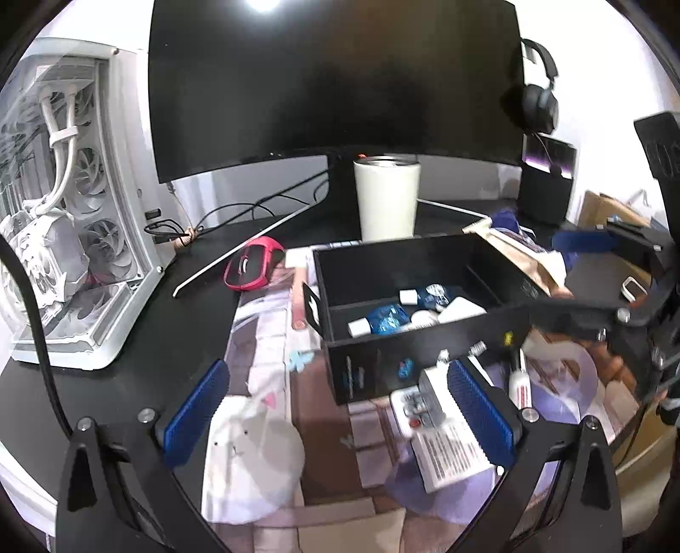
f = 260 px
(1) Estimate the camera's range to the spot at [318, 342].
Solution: 9.5 inches.
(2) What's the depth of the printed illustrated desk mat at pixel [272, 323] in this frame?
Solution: 10.5 inches.
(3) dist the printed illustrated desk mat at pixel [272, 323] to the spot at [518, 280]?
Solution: 9.6 inches.
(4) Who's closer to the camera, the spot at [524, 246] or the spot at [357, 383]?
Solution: The spot at [357, 383].
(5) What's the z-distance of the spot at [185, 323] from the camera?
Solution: 10.8 inches.
